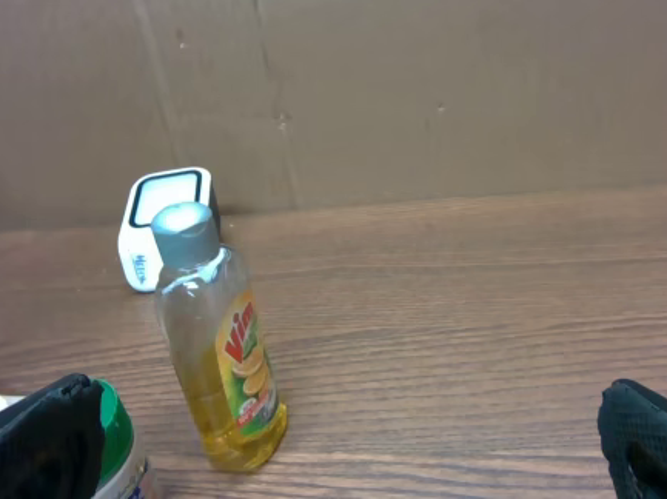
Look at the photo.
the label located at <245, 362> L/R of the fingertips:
left
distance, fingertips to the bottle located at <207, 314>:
18.5cm
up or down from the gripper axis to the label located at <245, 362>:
down
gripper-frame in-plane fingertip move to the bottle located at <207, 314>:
left by 8.2cm, down by 8.2cm
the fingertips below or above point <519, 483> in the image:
above
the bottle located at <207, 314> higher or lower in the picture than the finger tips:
higher
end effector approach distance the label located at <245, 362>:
14.8cm
